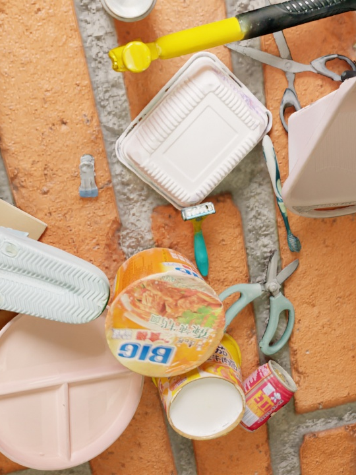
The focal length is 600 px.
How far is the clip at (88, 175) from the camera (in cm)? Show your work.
Opposite edges: (88, 154), (88, 197)
True size across the line of sight ~ 5.4 cm
Size in pixels = 197 - 154 = 43 px
Distance from the camera = focal length * true size / size in pixels = 600 * 5.4 / 43 = 75.3 cm
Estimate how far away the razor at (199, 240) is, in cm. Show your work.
Opposite edges: (188, 207), (206, 276)
True size across the line of sight ~ 9.5 cm
Size in pixels = sqrt((206 - 188)**2 + (276 - 207)**2) = 71 px
Distance from the camera = focal length * true size / size in pixels = 600 * 9.5 / 71 = 80.3 cm
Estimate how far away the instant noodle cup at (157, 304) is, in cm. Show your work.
Opposite edges: (164, 248), (164, 377)
True size across the line of sight ~ 16.9 cm
Size in pixels = 377 - 248 = 129 px
Distance from the camera = focal length * true size / size in pixels = 600 * 16.9 / 129 = 78.6 cm
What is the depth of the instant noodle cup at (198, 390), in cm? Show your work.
Opposite edges: (162, 404), (241, 356)
True size across the line of sight ~ 13.1 cm
Size in pixels = sqrt((241 - 162)**2 + (404 - 356)**2) = 92 px
Distance from the camera = focal length * true size / size in pixels = 600 * 13.1 / 92 = 85.4 cm
